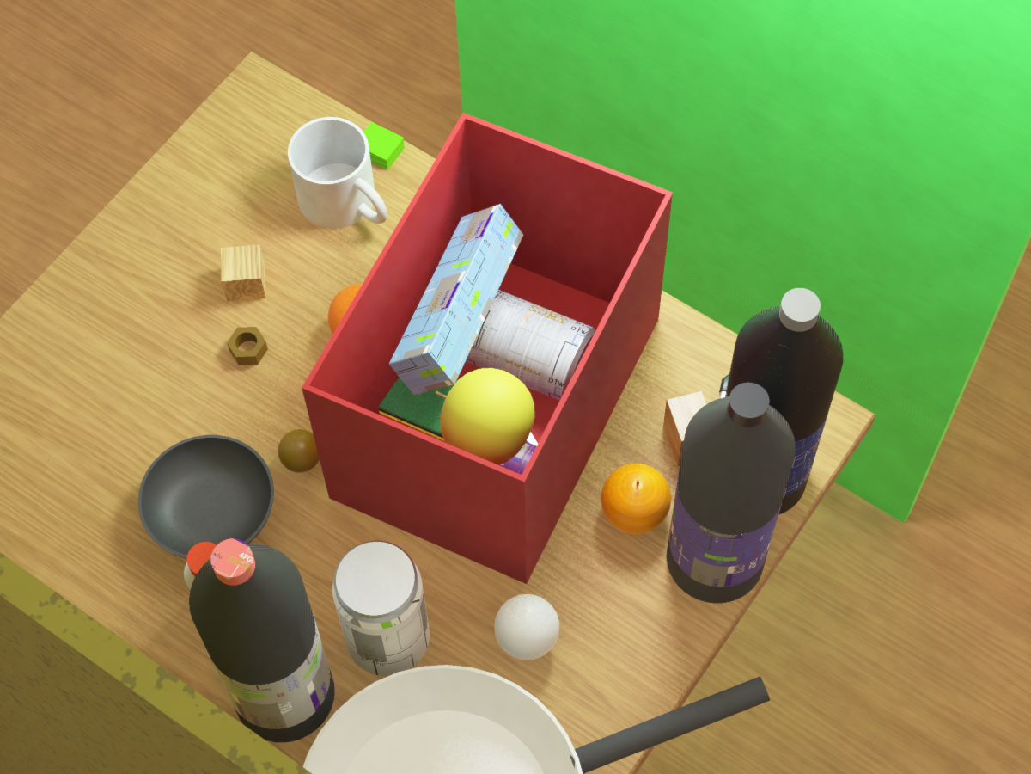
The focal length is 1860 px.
I want the one farther from the camera, the can at 530,344 or the bottle at 729,494.
can
I want the one farther from the camera, the surface at 777,573 or the nut at 247,336.
surface at 777,573
I want the one farther from the camera, the surface at 580,411 or the surface at 52,198.
surface at 52,198
I want the one farther from the camera, the cube at 243,273 or the surface at 958,384.
surface at 958,384
Any idea how far the surface at 958,384 is from the nut at 247,336? (Unit: meters) Round it. Number only.
1.0
Is the surface at 216,458 out past 0.8 m from the camera? Reply YES or NO.
YES
